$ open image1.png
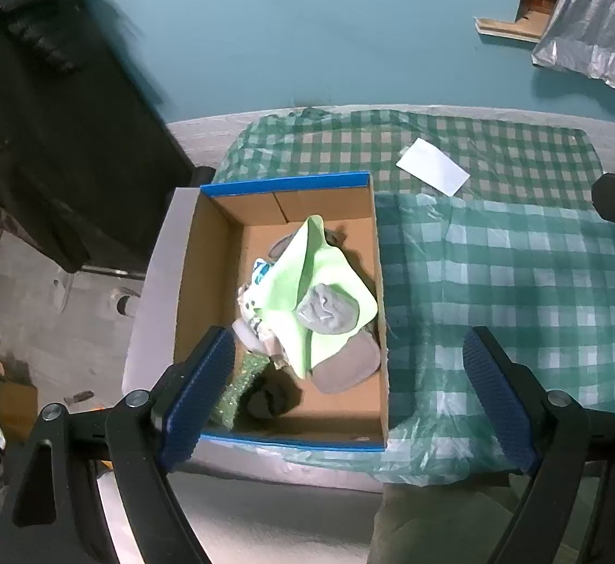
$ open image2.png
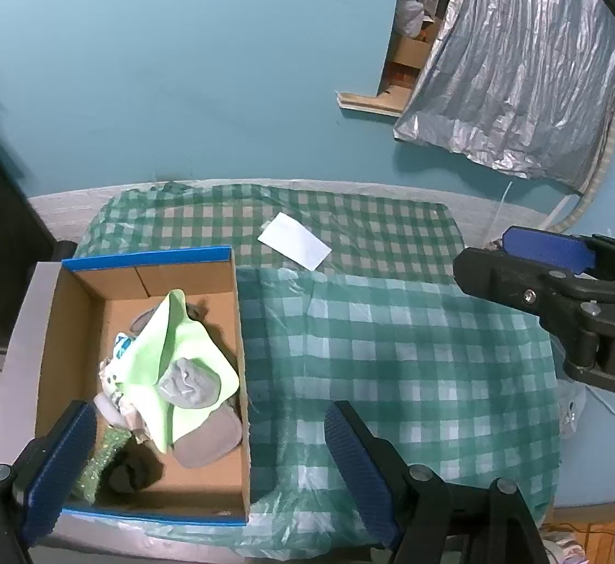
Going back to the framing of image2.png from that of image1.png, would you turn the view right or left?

right

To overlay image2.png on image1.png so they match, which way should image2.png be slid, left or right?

right

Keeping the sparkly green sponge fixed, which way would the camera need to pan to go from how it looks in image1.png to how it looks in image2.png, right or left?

right

